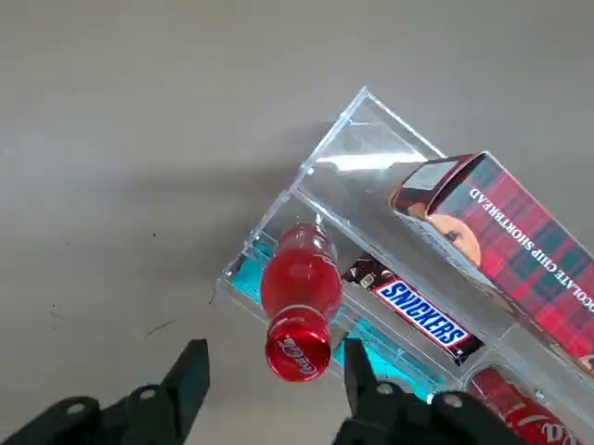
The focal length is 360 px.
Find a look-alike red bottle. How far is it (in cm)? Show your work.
Position in the image: (302, 285)
Edge pixels: (262, 302), (340, 302)
Size in pixels = 340 - 262 = 78 px
Physical size ≈ 4.2 cm
Distance from the camera = focal length * physical size / size in pixels = 360 * 4.2 / 78 = 19.4 cm
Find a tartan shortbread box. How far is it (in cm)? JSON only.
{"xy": [462, 201], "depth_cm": 16.1}
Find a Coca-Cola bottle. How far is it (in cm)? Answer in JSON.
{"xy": [521, 412], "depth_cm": 27.7}
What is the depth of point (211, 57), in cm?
37.3
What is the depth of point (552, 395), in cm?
29.5
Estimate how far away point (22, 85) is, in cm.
38.4
